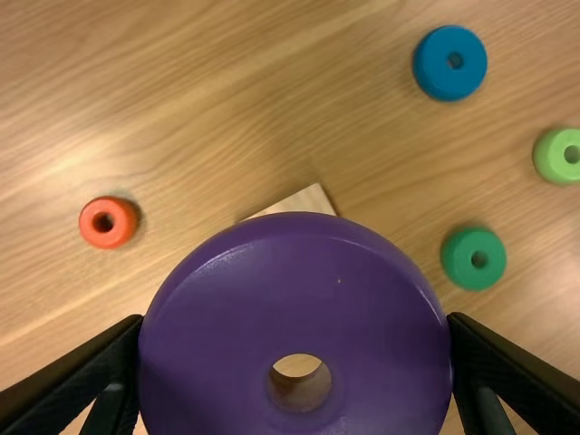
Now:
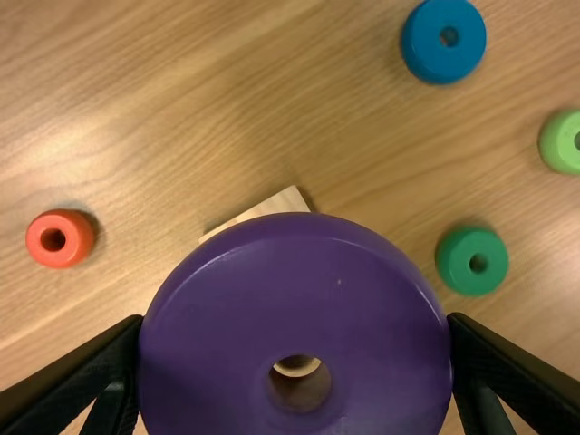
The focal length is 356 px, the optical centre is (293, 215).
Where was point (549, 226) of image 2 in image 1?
[543, 230]
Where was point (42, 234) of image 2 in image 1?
[93, 217]
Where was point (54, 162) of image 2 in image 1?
[106, 155]
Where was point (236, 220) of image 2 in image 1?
[265, 212]
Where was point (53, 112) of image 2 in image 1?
[107, 112]
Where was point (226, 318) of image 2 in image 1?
moved
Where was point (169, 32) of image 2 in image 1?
[213, 47]
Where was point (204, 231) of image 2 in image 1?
[235, 221]
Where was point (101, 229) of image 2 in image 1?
[142, 216]
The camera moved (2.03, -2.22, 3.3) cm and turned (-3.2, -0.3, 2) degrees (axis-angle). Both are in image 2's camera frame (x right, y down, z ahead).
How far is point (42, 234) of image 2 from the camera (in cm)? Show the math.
In image 1: (93, 217)
Lens distortion: small
Corrected for the turn = (93, 217) rotated by (3.2, 0.3, -2) degrees = (95, 204)
Parallax in x = 95 - 42 = 53 px
Pixels from centre = 95 - 293 = -198 px
Depth = (focal length × move right - pixels from centre × move ahead) / parallax = (356 × 2.03 - (-198) × 3.3) / 53 = (722.68 - (-653.4)) / 53 = 1376.08 / 53 = 26.0 cm
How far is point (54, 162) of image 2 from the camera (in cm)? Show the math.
In image 1: (106, 155)
Lens distortion: small
Corrected for the turn = (106, 155) rotated by (3.2, 0.3, -2) degrees = (104, 141)
Parallax in x = 104 - 54 = 50 px
Pixels from centre = 104 - 293 = -189 px
Depth = (focal length × move right - pixels from centre × move ahead) / parallax = (356 × 2.03 - (-189) × 3.3) / 50 = (722.68 - (-623.7)) / 50 = 1346.38 / 50 = 26.9 cm
